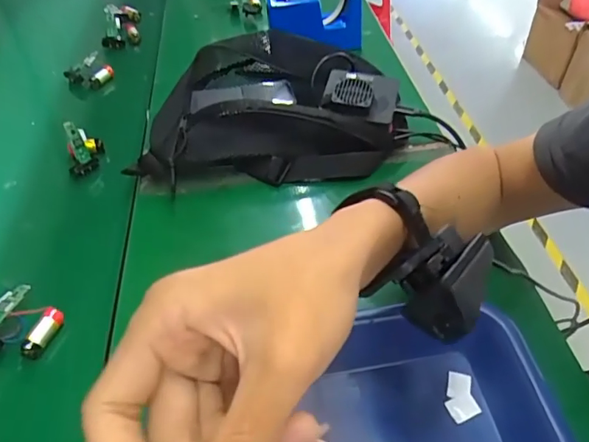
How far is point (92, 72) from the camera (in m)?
0.651
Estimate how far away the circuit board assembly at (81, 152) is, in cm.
52.6
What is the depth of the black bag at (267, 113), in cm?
52.8
